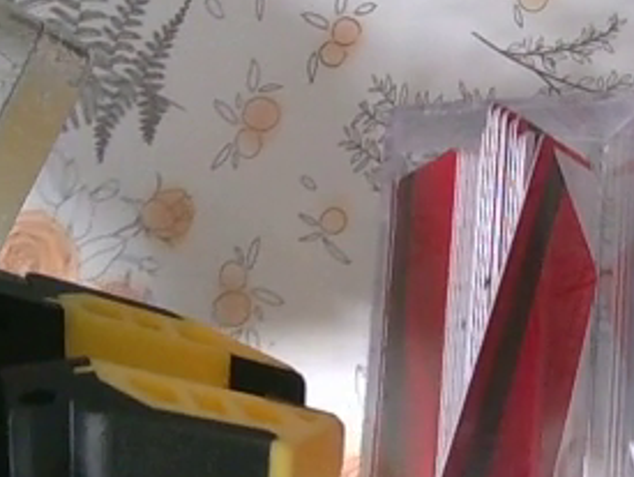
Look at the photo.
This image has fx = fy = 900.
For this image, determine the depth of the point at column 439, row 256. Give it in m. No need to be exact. 0.21
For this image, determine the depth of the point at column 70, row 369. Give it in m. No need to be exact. 0.17
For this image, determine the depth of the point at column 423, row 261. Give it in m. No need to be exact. 0.21
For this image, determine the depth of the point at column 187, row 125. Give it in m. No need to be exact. 0.30
